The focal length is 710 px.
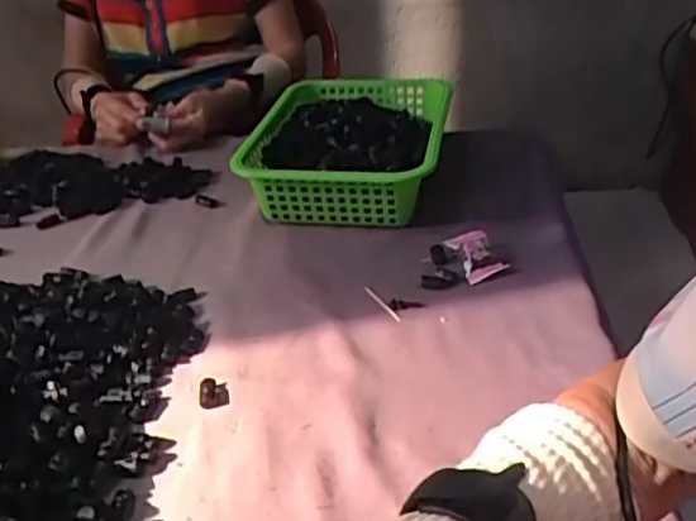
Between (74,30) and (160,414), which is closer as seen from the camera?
(160,414)

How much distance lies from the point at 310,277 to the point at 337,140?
0.615 ft

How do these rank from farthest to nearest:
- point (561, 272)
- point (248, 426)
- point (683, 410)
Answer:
point (561, 272), point (248, 426), point (683, 410)

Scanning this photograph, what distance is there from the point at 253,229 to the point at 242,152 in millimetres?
86

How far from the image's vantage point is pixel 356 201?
0.76 m

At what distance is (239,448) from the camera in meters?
0.52

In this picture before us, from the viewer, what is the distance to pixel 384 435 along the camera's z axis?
52.2 centimetres

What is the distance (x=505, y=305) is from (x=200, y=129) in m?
0.56

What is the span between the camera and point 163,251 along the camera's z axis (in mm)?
787

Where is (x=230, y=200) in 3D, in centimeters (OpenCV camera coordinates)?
(-13.9, -7.1, 84.4)

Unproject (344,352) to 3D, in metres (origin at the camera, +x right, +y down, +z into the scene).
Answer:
(-0.003, 0.078, 0.602)

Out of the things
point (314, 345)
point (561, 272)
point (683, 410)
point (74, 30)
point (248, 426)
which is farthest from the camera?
point (74, 30)

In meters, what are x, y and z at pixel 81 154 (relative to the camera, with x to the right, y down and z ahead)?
(-0.372, -0.148, 0.992)

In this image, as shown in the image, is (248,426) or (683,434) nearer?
(683,434)

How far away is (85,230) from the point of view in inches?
32.23

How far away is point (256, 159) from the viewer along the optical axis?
31.72 inches

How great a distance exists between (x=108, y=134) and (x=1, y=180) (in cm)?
16.1

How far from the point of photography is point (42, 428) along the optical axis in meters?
0.51

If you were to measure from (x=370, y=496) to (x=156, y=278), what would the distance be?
1.180ft

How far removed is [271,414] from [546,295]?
11.06 inches

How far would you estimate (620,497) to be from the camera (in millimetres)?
301

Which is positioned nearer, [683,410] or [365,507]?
[683,410]

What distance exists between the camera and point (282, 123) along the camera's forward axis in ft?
2.90
